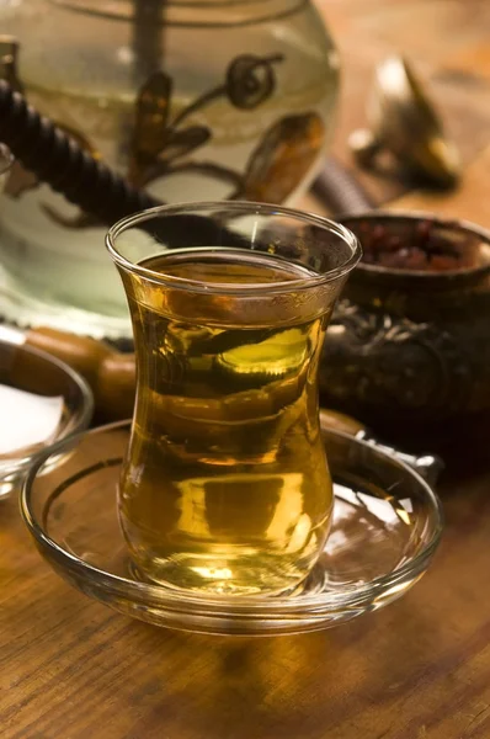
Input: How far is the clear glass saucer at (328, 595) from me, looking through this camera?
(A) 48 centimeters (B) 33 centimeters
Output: A
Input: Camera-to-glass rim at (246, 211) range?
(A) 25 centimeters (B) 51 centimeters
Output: B
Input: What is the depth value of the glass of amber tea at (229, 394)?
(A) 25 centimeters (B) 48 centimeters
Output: B
